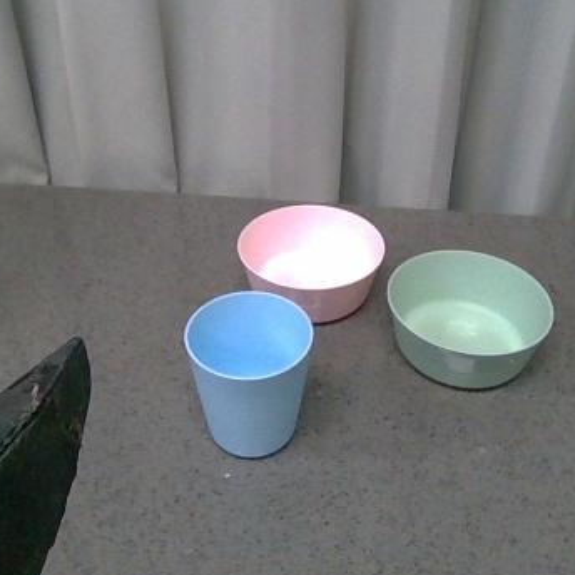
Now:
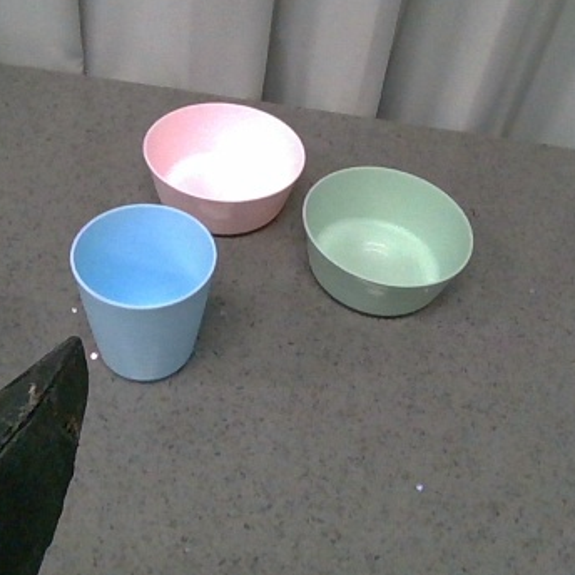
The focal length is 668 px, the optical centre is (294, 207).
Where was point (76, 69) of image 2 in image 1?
[171, 189]
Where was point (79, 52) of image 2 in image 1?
[173, 173]
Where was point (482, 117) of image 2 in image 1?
[551, 201]
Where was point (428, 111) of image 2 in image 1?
[497, 199]
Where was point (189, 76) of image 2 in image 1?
[272, 185]
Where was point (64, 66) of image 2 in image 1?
[161, 186]
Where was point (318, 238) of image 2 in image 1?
[404, 317]
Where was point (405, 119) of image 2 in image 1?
[475, 209]
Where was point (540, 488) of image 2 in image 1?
out of view
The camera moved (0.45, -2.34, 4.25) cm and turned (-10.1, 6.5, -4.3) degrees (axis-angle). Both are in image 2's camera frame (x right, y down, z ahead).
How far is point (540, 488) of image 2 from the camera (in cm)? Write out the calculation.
In image 1: out of view, so can't triangulate
Depth ~ 37.1 cm
